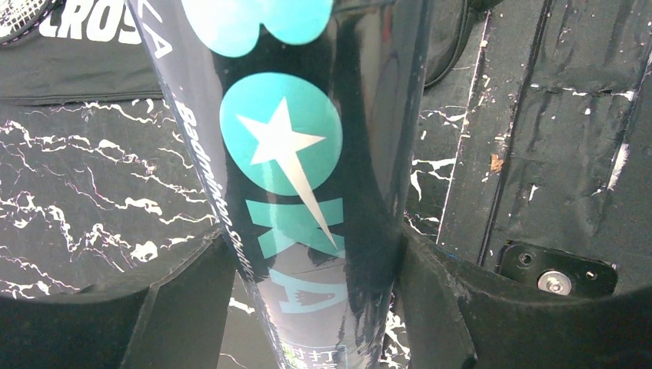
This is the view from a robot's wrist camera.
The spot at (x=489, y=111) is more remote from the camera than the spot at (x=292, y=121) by 17.8 centimeters.
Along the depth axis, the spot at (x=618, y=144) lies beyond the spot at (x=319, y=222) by 12.9 centimeters.
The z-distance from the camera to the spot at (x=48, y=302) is 4.5 centimeters.
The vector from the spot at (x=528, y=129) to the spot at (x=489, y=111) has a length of 3.0 centimeters.
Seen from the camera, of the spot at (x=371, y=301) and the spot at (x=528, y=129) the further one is the spot at (x=528, y=129).
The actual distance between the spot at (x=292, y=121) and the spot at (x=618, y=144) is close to 25.3 centimeters.
